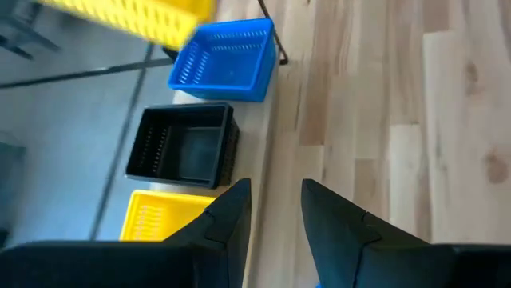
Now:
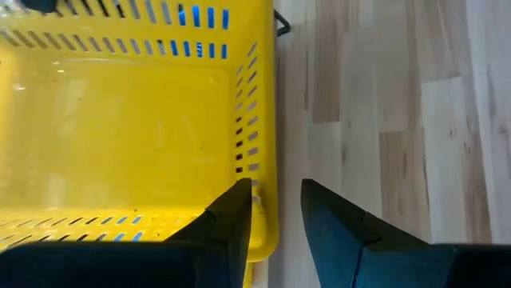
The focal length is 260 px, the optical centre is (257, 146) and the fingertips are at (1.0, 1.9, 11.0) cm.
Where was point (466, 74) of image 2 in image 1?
[422, 123]
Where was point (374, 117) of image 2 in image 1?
[353, 145]
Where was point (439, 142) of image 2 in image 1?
[400, 170]
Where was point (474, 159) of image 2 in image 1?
[423, 186]
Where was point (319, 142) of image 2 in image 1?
[304, 160]
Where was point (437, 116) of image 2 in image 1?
[400, 151]
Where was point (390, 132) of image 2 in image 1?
[363, 159]
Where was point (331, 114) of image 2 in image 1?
[317, 137]
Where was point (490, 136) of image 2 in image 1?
[435, 171]
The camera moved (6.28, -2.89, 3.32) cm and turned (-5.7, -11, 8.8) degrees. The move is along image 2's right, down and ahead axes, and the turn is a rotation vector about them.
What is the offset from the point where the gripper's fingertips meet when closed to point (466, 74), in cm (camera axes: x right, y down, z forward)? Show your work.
In image 1: (422, 123)
Lens distortion: small
With the camera's turn undone = (422, 123) rotated by (5.7, 11, -8.8) degrees = (498, 57)
Parallax in x = 498 - 466 = 32 px
Pixels from centre = 498 - 257 = 241 px
Depth = (focal length · move right - pixels from centre · move ahead) / parallax = (260 · 6.28 - 241 · 3.32) / 32 = (1632.8 - 800.12) / 32 = 832.68 / 32 = 26.0 cm
Right of the camera ≈ 21.3 cm
Down from the camera ≈ -7.3 cm
Offset = (right, down, depth) - fingertips = (21.3, -7.3, 26.0) - (1.0, 1.9, 11.0) = (20.3, -9.2, 15.0) cm
Would the fingertips close on that exact spot? no
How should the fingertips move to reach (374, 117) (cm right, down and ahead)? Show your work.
In image 1: (353, 145)
Lens distortion: small
With the camera's turn undone = (353, 145) rotated by (5.7, 11, -8.8) degrees = (412, 97)
Parallax in x = 412 - 374 = 38 px
Pixels from centre = 412 - 257 = 155 px
Depth = (focal length · move right - pixels from centre · move ahead) / parallax = (260 · 6.28 - 155 · 3.32) / 38 = (1632.8 - 514.6) / 38 = 1118.2 / 38 = 29.4 cm
Right of the camera ≈ 13.4 cm
Down from the camera ≈ -3.4 cm
Offset = (right, down, depth) - fingertips = (13.4, -3.4, 29.4) - (1.0, 1.9, 11.0) = (12.4, -5.3, 18.4) cm
Would the fingertips close on that exact spot? no
